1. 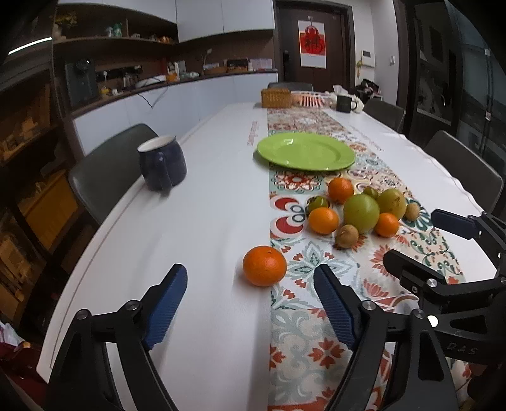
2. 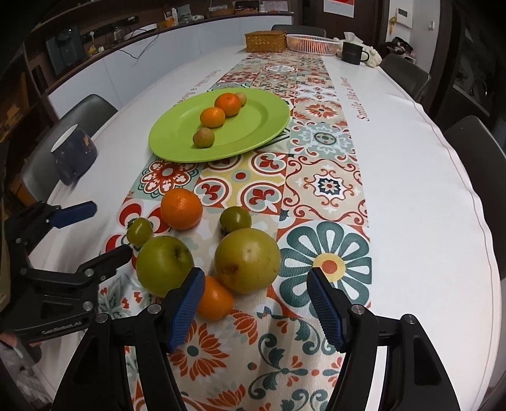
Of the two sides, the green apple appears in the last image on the left.
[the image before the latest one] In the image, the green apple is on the right.
